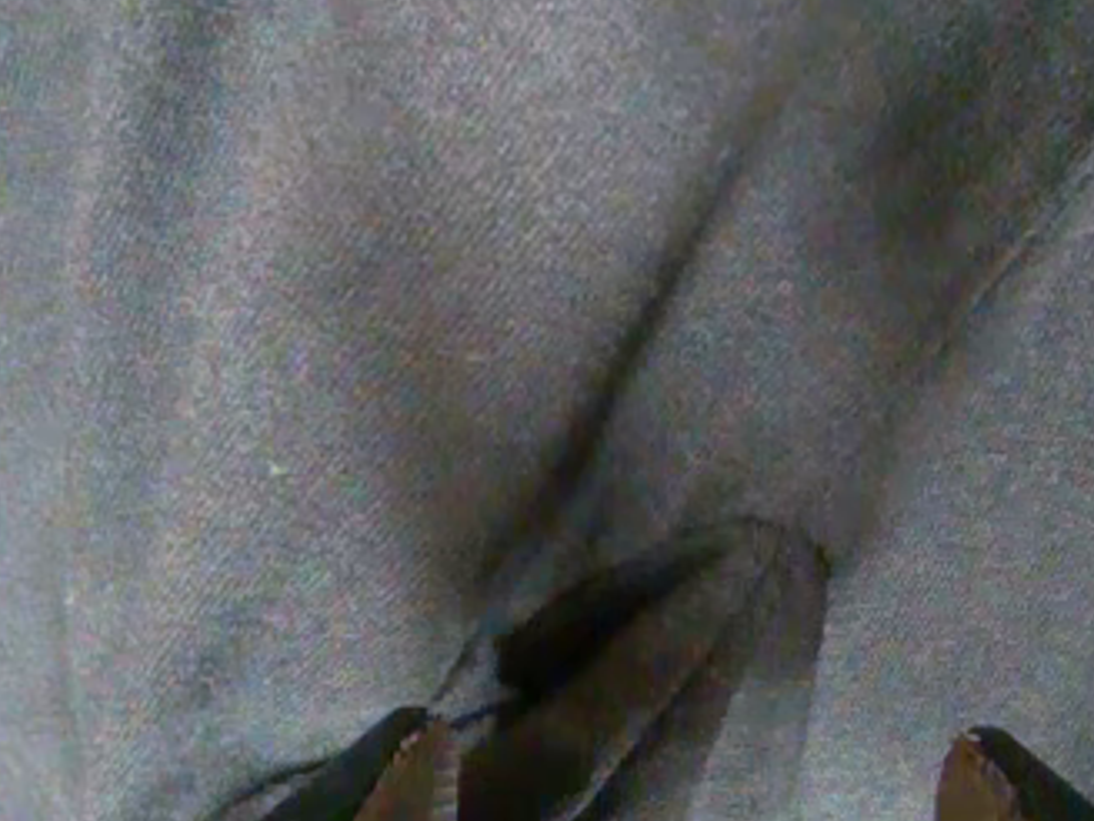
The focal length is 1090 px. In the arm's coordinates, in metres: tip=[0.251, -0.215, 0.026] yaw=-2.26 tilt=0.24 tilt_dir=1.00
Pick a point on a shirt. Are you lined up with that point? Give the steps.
Shirt: at (301, 178)
Where the gripper would land: (751, 596)
Offset right in the image ≈ -0.043 m
Offset up in the image ≈ 0.043 m
Image right, in the arm's axes = (cos(yaw), sin(yaw)) = (cos(-2.26), sin(-2.26)) = (-0.636, -0.772)
Image up, in the arm's axes = (-sin(yaw), cos(yaw)) = (0.772, -0.636)
Move = offset right × image right + offset up × image up = -0.043 × (-0.636, -0.772) + 0.043 × (0.772, -0.636) = (0.061, 0.006) m
New position = tip + move = (0.251, -0.215) + (0.061, 0.006) = (0.312, -0.209) m
Distance to move = √(0.061² + 0.006²) = 0.061 m
Lined up (within 0.02 m)? 0.061 ≥ 0.02, so no
